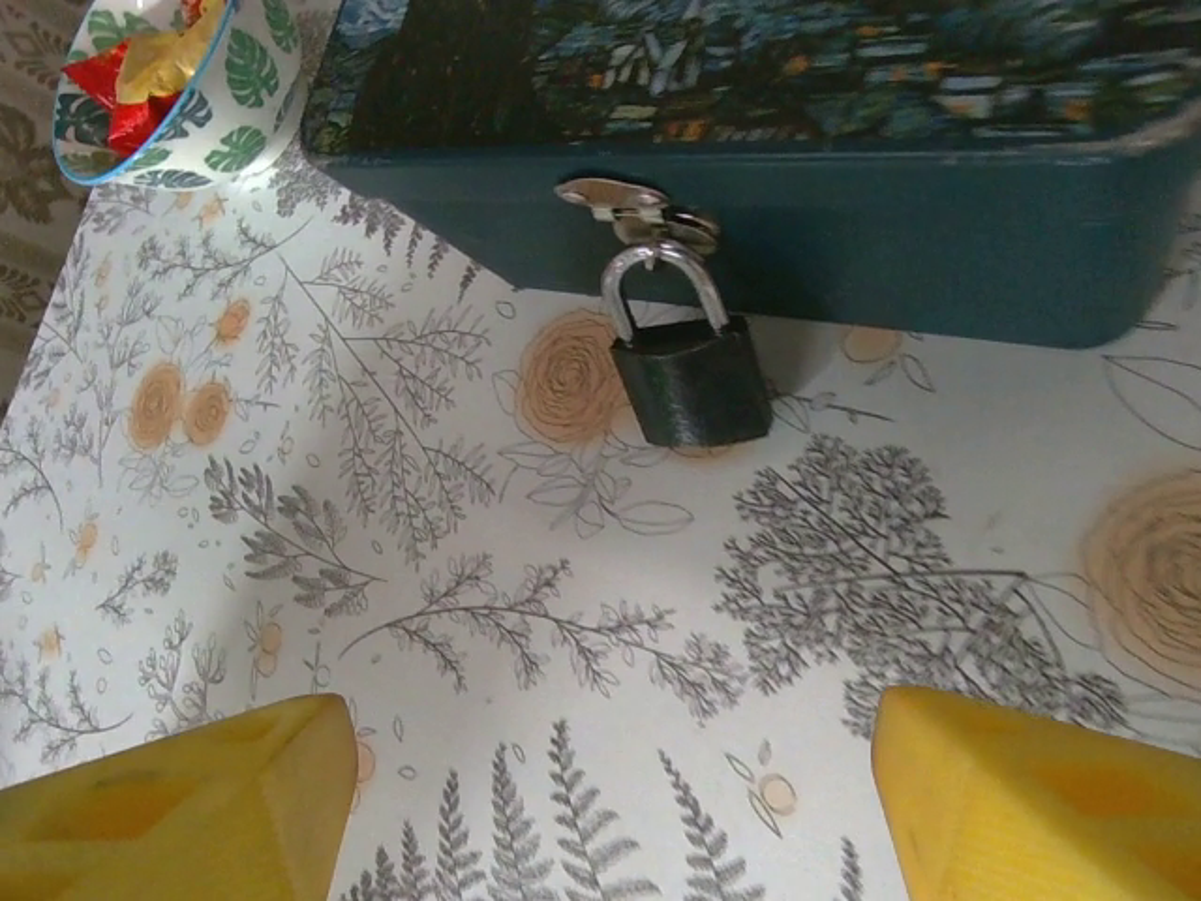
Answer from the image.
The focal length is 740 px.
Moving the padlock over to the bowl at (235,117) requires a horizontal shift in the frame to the left.
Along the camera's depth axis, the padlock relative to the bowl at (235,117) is closer.
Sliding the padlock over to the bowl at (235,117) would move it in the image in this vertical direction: up.
